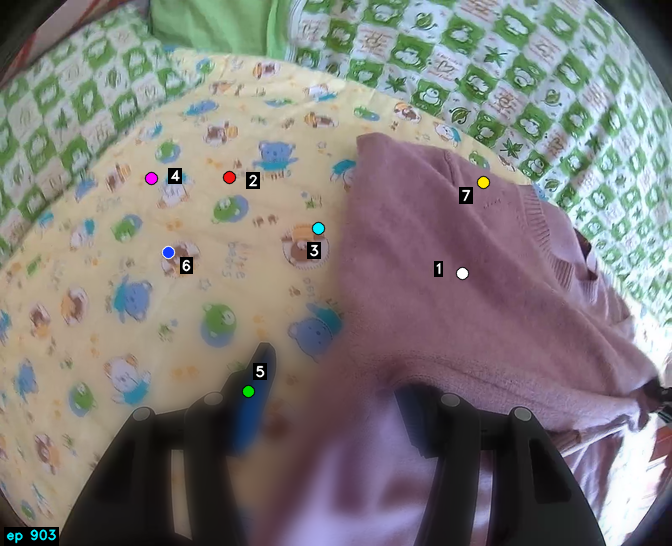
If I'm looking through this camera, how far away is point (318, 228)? 18.9 centimeters
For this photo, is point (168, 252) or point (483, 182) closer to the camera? Point (168, 252)
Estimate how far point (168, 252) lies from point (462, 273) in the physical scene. 22.0 centimeters
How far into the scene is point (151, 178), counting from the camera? 18.8 centimeters
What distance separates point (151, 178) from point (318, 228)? 17.2 centimeters
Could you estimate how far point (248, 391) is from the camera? 8.0 centimeters
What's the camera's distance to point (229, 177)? 19.5 centimeters
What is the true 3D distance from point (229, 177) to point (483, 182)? 23.7 centimeters
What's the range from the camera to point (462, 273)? 16.8 centimeters
